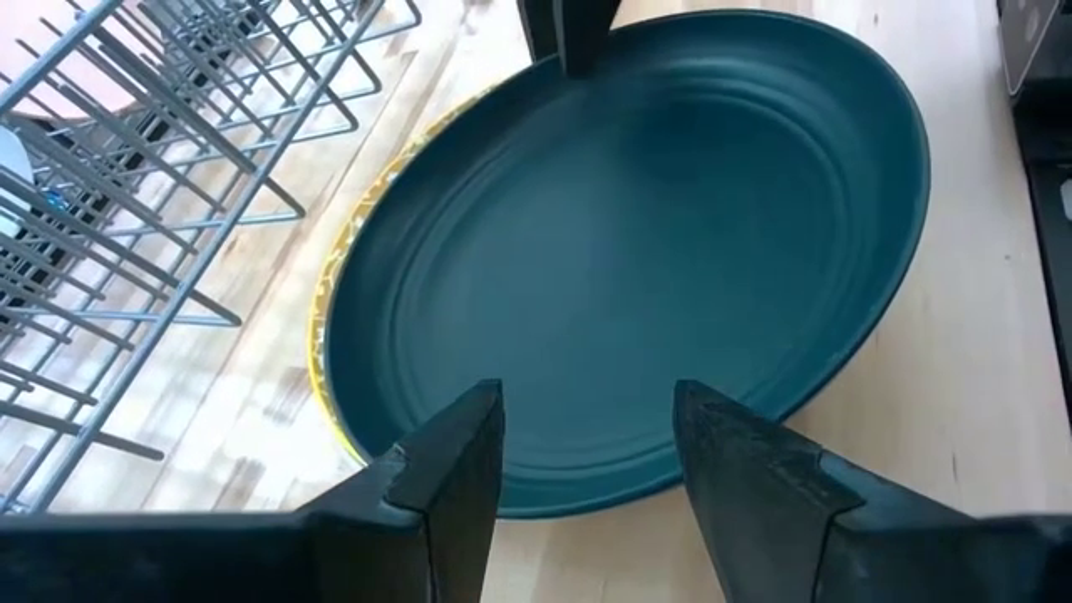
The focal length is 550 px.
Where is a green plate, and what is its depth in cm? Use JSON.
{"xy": [642, 233], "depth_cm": 20.3}
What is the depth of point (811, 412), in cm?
17.4
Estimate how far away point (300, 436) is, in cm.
26.2
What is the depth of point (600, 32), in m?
0.214
